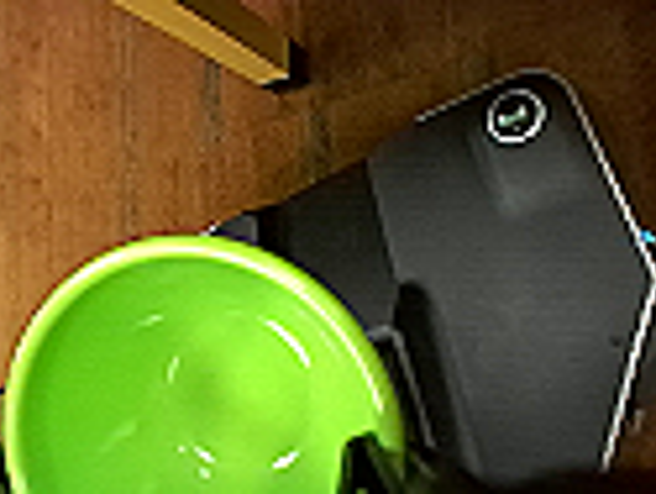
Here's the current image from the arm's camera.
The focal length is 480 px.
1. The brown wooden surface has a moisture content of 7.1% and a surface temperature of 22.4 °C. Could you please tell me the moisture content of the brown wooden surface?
The moisture content of the brown wooden surface is 7.1%.
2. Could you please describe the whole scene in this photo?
A bright green round container sits at the lower left, seen from above, next to a dark grey or black object with a light edge and a small round emblem. Both are in front of a brown wooden surface. A yellowish bar pokes in at the top, and something dark, perhaps part of a gripper, shows at the bottom.
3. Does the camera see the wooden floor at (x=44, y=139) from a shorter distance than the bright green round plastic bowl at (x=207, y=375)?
no
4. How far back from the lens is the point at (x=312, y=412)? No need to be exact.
roughly 16 centimeters
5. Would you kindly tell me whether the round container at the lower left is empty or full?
It appears to be empty.
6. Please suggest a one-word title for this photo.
Container
